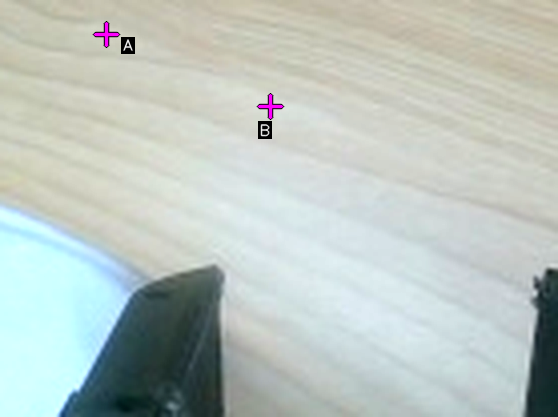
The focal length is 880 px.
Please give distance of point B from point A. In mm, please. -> 52 millimetres
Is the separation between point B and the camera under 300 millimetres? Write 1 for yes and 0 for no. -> 1
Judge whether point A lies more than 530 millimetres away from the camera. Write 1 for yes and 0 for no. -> 0
